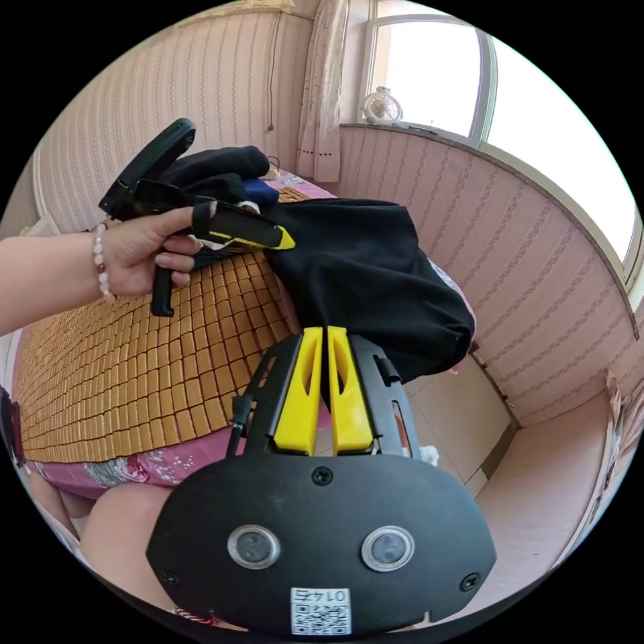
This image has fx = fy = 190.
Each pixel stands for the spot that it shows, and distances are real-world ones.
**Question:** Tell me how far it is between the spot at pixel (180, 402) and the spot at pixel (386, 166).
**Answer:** Roughly 150.9cm.

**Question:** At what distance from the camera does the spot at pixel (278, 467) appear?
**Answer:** It's about 4.5cm away.

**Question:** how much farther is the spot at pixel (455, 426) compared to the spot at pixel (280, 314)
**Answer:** Just about 46.8cm.

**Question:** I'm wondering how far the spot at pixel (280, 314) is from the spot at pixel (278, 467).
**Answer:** I get 28.2cm.

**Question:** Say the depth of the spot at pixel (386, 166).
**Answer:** Estimated at 92.6cm.

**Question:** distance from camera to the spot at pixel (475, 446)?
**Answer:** Close to 71.6cm.

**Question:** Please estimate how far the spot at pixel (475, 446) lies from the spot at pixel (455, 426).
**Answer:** Looks like 20.3cm.

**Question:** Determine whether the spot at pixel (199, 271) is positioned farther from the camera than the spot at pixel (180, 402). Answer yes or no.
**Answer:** yes

